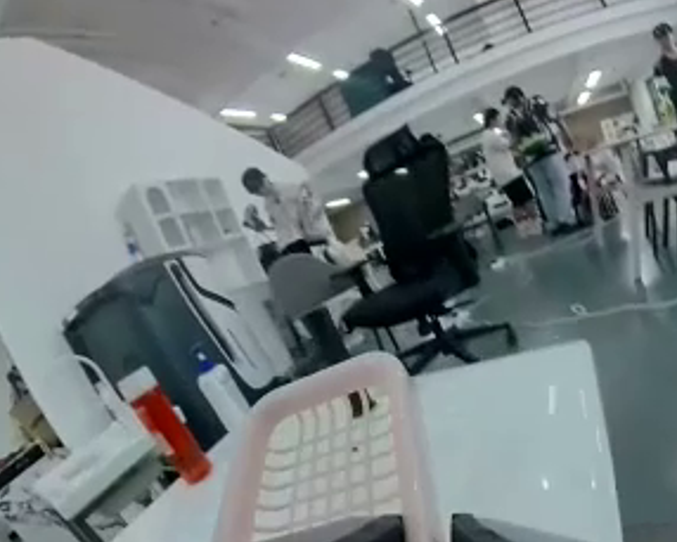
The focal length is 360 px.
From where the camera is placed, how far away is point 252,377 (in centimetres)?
179.0

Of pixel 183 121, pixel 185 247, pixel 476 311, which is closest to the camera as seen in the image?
pixel 476 311

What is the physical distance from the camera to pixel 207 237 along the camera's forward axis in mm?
3268

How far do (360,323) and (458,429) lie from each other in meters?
1.141

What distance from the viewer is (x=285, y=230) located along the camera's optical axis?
109.66 inches

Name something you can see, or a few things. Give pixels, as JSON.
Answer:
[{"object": "basket", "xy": [320, 453]}]

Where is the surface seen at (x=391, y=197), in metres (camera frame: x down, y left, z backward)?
(-0.365, -0.252, -1.769)

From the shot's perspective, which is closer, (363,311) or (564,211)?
(363,311)

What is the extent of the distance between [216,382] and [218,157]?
11.808 feet

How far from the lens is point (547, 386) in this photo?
354 mm

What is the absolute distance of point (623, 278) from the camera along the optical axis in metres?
1.616

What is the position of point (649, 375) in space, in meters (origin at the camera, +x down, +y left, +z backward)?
(0.303, -0.985, -0.831)

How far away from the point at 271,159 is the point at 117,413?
150.90 inches

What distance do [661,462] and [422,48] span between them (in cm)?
673.0

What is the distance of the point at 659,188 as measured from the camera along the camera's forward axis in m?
1.375

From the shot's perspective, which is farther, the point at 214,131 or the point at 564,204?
the point at 214,131

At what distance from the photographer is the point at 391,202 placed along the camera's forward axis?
1.771 metres

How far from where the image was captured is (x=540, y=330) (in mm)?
1510
